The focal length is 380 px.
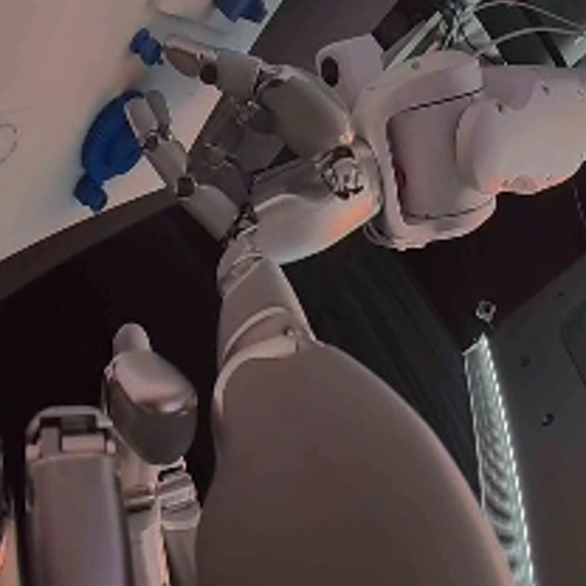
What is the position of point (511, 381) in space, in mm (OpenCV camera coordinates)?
(1430, 394, 2247)

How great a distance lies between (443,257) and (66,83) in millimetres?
2776

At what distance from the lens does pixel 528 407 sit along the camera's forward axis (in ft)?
6.527

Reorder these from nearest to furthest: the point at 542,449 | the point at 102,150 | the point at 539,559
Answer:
the point at 102,150 → the point at 539,559 → the point at 542,449

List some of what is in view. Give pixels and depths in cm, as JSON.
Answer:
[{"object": "blue gear", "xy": [97, 178], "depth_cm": 25.7}]

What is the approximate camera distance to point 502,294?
268.3 centimetres

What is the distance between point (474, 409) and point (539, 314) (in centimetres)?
80.2

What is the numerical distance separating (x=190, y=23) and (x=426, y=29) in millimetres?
1594

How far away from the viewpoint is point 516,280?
267.1 centimetres

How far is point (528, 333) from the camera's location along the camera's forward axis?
2.451 metres

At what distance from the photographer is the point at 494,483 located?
1.763 metres

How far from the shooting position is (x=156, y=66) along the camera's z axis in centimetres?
25.2

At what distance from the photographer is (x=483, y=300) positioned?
2.691 meters

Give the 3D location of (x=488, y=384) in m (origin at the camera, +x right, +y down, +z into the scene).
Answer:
(1.342, 0.440, 2.392)

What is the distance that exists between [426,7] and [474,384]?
6.287ft

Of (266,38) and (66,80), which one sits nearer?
(66,80)

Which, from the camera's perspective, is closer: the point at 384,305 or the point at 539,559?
the point at 539,559

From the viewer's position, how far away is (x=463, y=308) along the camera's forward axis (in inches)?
106.25
